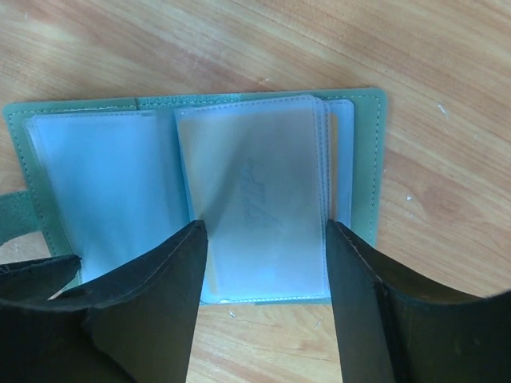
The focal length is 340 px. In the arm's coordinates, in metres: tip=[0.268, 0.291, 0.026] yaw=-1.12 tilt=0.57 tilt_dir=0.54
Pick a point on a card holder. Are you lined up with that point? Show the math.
Card holder: at (367, 159)
Going straight down, the gripper lands at: (252, 227)
Offset right in the image ≈ 0.051 m
Offset up in the image ≈ 0.029 m
Image right, in the arm's axes = (cos(yaw), sin(yaw)) = (cos(-1.12), sin(-1.12)) = (0.436, -0.900)
Image up, in the arm's axes = (-sin(yaw), cos(yaw)) = (0.900, 0.436)
Move = offset right × image right + offset up × image up = 0.051 × (0.436, -0.900) + 0.029 × (0.900, 0.436) = (0.048, -0.033) m
Target = tip + move = (0.268, 0.291) + (0.048, -0.033) = (0.316, 0.258) m
Length of the move = √(0.048² + (-0.033)²) = 0.058 m
Lined up (within 0.02 m)? 0.058 ≥ 0.02, so no
